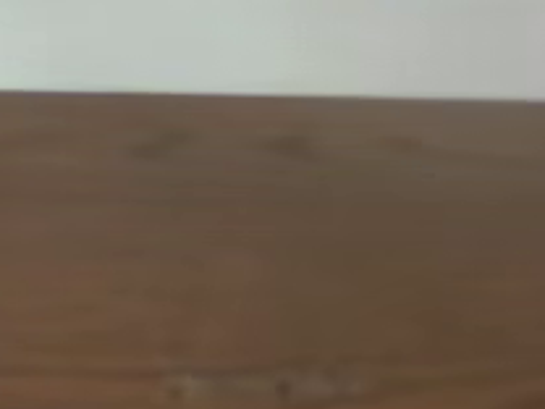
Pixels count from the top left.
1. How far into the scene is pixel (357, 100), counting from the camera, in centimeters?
About 63.8 cm
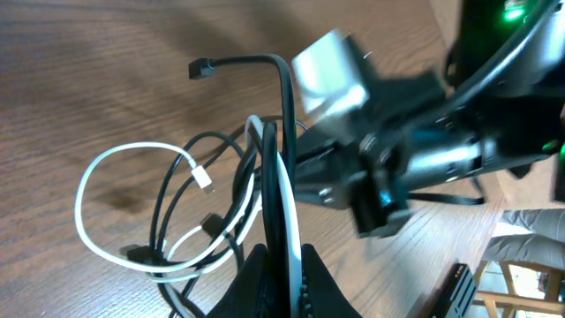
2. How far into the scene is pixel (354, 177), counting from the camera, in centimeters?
About 17.5 cm
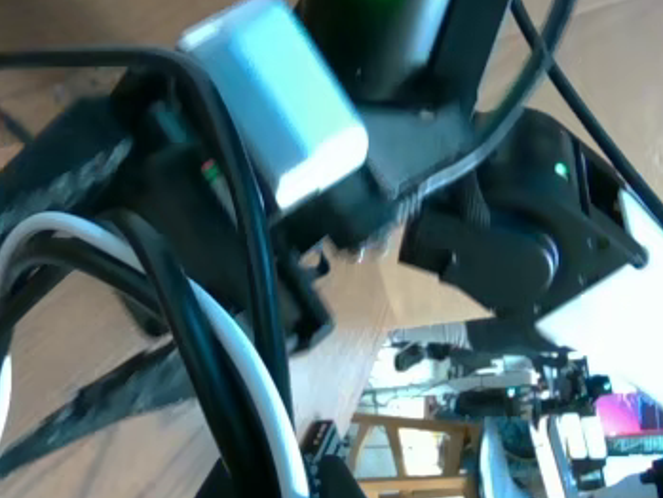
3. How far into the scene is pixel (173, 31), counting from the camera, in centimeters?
About 58.3 cm
